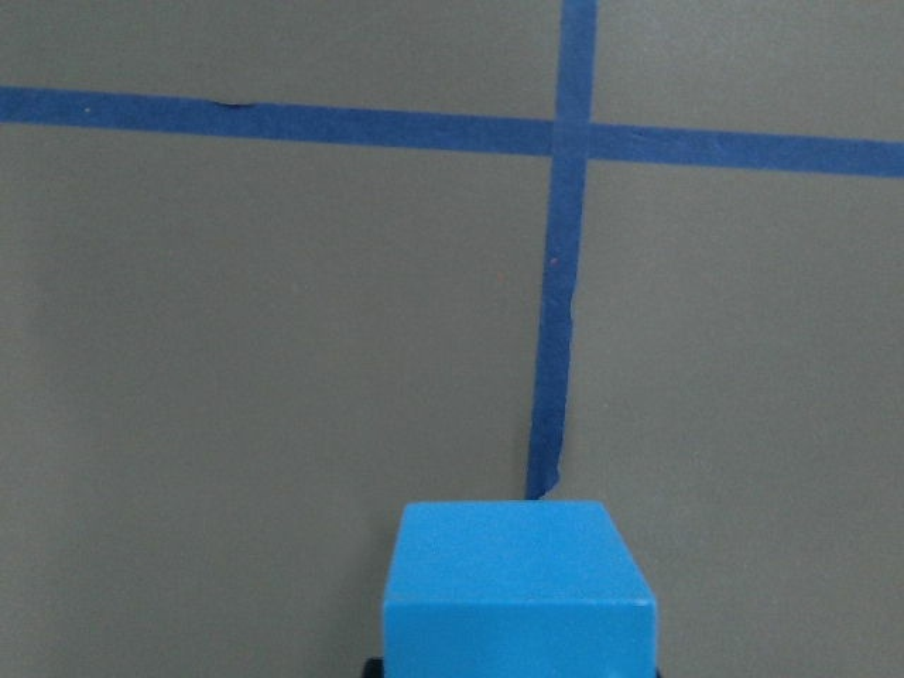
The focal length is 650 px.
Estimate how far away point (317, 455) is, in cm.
19.0
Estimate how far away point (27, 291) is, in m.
0.18
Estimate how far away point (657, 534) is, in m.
0.19
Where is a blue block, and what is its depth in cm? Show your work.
Pixel: (506, 589)
Opposite edges: (386, 589), (649, 589)
Span in pixels = 649 - 386 = 263 px
Physical span: about 4.8 cm
Distance from the camera = focal length * physical span / span in pixels = 650 * 4.8 / 263 = 11.9 cm
